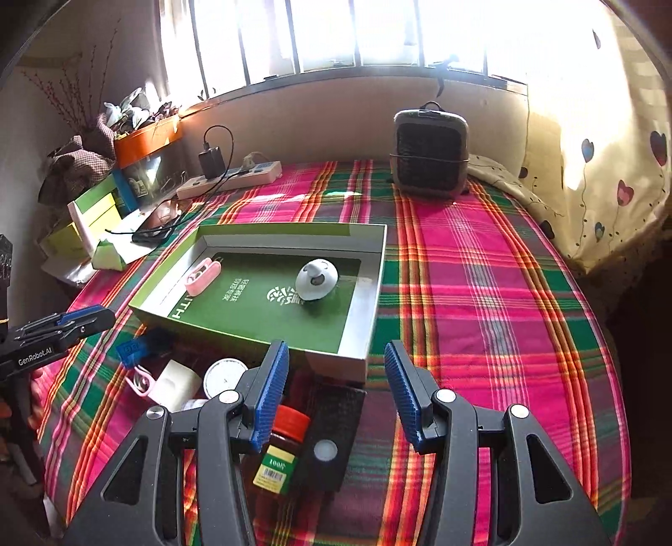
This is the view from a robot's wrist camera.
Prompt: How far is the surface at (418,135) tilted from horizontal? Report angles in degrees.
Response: 85 degrees

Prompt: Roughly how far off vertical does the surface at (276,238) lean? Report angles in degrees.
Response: 6 degrees

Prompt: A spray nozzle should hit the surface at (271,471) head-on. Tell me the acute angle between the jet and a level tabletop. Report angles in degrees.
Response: 63 degrees

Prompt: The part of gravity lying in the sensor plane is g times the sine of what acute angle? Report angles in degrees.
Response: 49 degrees

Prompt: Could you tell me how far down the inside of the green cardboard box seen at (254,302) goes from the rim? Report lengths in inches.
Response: 1.3 in

